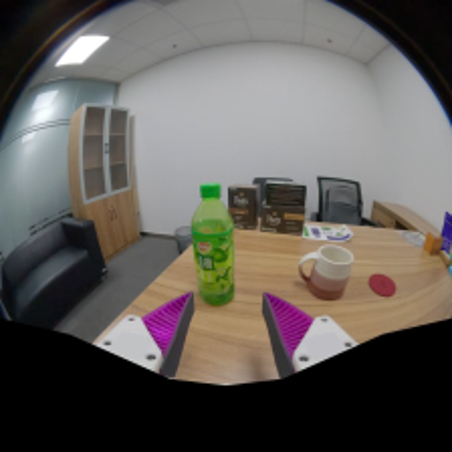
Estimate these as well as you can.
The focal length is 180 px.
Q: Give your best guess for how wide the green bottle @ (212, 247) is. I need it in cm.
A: roughly 5.5 cm
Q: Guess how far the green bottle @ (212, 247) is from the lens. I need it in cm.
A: Approximately 23.8 cm.
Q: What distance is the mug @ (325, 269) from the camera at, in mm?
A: Around 249 mm.
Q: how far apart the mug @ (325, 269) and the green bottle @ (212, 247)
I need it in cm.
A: My estimate is 18.6 cm.
